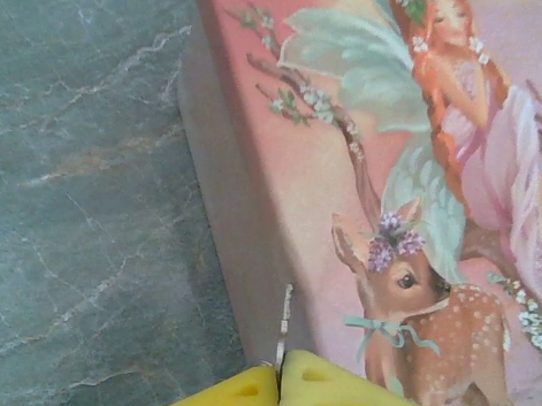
Measure how much further back the point at (78, 136) is relative to the point at (457, 270).

6.3 cm behind.

Please determine how far apart the point at (237, 64) and the point at (78, 136) are.

Somewhere around 9.6 cm.

Estimate depth: the point at (76, 73).

19.2 cm or so.

What's the depth to the point at (479, 131)?

Estimated at 13.8 cm.

The point at (237, 64) is how far from the camera?

I'd say 12.1 cm.

How far from the camera would you say the point at (351, 89) is?

Around 12.7 cm.

How much distance separates the camera from the point at (434, 146)?

About 13.1 cm from the camera.

